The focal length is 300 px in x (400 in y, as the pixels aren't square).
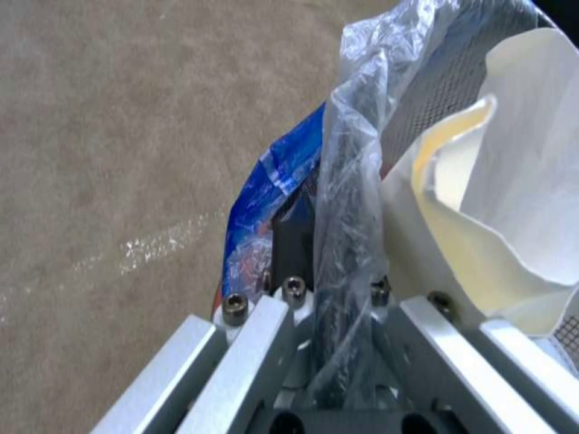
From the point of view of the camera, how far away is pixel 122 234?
52.4 centimetres

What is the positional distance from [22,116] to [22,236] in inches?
8.31

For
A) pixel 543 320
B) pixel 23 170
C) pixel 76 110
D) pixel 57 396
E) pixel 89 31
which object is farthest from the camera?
pixel 89 31

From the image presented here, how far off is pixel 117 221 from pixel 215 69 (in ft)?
1.340

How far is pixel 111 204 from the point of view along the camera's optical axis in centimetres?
54.3

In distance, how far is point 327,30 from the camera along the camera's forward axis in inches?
40.72

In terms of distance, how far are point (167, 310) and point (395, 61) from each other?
0.482 meters

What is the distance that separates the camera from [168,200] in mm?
580

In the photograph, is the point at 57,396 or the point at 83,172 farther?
the point at 83,172

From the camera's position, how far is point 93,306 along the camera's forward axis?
46.2cm

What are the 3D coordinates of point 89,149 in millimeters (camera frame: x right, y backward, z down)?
(-398, -578, -95)

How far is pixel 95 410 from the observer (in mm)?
407

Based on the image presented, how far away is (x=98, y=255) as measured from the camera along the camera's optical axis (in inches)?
19.57

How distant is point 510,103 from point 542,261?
41mm

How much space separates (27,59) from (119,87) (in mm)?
183

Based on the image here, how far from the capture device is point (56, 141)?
1.857 feet

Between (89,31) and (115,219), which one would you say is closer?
(115,219)

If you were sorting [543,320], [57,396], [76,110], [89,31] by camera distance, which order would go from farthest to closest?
[89,31]
[76,110]
[57,396]
[543,320]

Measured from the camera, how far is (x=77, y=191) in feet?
1.755

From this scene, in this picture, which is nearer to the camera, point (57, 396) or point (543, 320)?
point (543, 320)

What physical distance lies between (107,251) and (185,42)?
1.620ft

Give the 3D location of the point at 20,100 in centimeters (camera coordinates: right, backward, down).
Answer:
(-53.9, -58.1, -16.8)

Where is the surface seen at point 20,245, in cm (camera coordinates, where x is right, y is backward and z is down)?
(-43.6, -47.0, 3.7)
